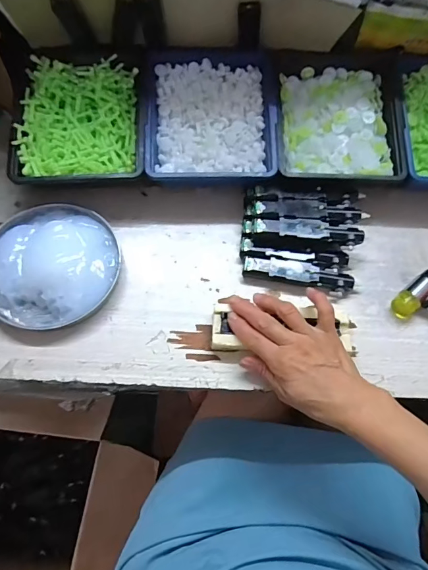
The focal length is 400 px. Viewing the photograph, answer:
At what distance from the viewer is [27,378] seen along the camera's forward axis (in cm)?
39.0

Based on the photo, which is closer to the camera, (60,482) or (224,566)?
(224,566)

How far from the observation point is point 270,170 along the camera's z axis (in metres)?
0.430

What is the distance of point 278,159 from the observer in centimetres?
43.8

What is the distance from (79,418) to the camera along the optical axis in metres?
0.766

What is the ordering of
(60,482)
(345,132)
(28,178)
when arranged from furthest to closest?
(60,482)
(345,132)
(28,178)

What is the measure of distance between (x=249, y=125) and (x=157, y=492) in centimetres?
44.2

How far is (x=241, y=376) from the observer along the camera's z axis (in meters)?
0.399

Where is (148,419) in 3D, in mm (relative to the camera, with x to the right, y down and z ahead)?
(-148, 304, 893)

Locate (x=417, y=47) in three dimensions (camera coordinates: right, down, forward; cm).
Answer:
(23.8, -27.7, 46.2)

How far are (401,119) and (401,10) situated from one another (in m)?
0.106

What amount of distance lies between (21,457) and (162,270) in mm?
645

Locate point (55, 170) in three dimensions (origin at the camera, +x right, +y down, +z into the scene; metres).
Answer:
(-0.172, -0.124, 0.428)

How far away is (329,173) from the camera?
448 millimetres

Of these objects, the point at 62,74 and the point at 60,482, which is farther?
the point at 60,482

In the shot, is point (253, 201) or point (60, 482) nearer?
point (253, 201)

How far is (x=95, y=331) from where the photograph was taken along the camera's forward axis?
0.411 metres

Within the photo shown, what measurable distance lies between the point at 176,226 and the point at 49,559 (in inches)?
29.52

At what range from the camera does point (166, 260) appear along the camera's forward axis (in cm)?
44.8

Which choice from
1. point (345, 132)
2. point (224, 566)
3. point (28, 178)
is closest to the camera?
point (224, 566)

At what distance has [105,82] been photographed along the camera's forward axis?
0.452 m

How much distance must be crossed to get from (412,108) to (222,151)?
232 millimetres

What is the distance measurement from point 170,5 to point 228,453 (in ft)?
1.656
